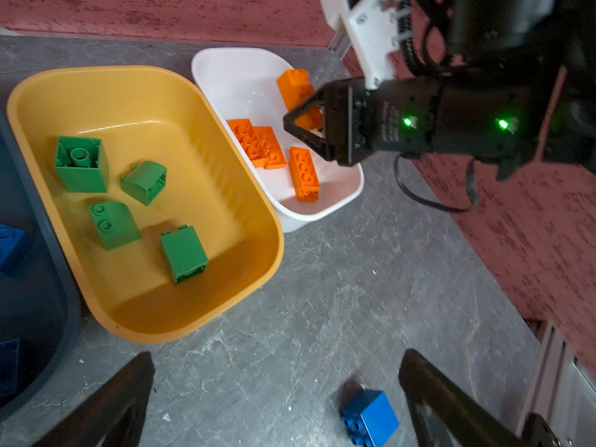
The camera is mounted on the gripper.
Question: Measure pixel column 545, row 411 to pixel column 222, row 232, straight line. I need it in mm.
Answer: Close to 559 mm.

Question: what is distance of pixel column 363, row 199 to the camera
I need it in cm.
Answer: About 43.4 cm.

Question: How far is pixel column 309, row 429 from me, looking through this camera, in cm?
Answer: It's 25.0 cm away.

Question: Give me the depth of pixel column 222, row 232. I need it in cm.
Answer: Close to 28.4 cm.

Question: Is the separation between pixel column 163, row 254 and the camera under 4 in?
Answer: nope

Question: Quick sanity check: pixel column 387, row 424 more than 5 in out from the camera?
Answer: yep

